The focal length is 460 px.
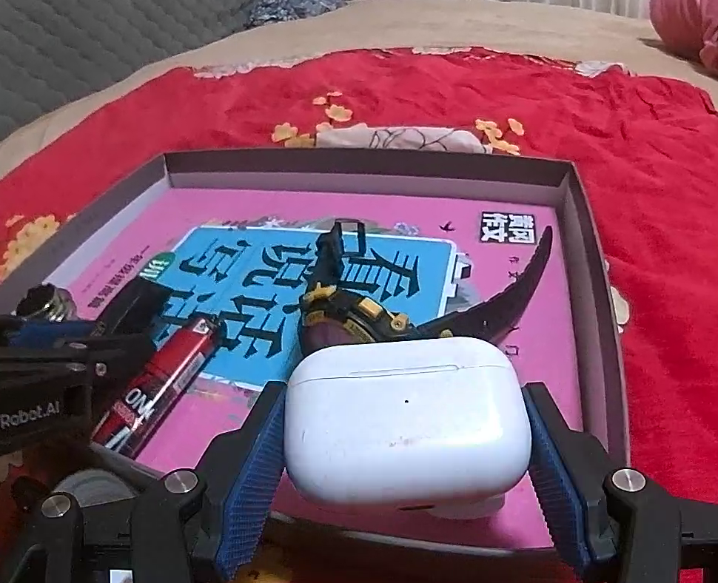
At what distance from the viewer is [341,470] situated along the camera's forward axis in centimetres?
9.1

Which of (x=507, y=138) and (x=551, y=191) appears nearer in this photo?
(x=551, y=191)

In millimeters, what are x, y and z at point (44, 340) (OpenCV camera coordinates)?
(-134, 22, 160)

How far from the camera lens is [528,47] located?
677mm

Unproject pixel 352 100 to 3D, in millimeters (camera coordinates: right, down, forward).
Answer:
(-9, -180, 408)

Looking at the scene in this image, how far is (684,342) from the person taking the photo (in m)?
0.165

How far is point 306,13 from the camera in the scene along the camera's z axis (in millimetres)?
1225

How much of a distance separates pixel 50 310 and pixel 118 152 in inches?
11.79

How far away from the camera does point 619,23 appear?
3.339ft

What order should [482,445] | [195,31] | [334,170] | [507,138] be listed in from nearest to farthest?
[482,445]
[334,170]
[507,138]
[195,31]

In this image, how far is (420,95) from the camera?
0.427m

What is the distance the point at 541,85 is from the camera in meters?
0.454

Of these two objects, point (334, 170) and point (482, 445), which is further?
point (334, 170)

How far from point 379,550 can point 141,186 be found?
30.3cm

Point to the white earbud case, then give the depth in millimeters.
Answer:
(407,420), 95 millimeters

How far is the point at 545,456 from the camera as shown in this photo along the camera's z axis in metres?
0.084

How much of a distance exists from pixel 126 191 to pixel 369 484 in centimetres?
29.1

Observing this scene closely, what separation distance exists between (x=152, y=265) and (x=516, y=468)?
23.4 cm
